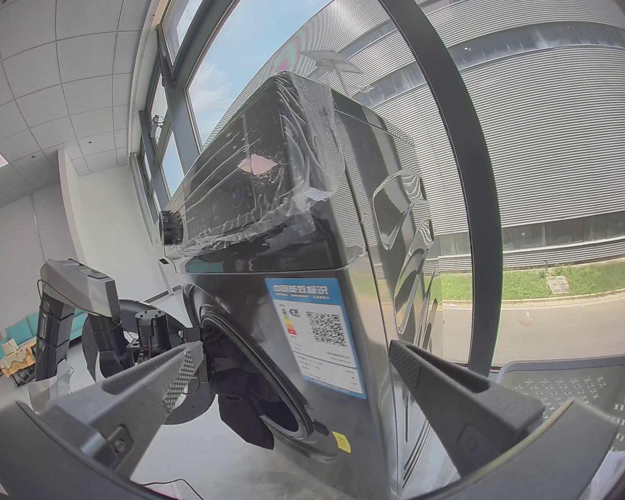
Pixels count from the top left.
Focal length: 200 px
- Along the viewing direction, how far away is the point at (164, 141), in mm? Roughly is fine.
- Roughly 1893 mm.
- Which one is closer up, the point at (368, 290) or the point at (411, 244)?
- The point at (368, 290).
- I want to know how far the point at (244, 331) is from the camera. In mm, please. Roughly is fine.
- Roughly 242 mm.
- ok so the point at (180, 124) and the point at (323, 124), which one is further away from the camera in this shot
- The point at (180, 124).
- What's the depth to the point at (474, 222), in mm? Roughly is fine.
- Roughly 361 mm.
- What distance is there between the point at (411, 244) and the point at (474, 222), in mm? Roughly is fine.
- Roughly 267 mm.
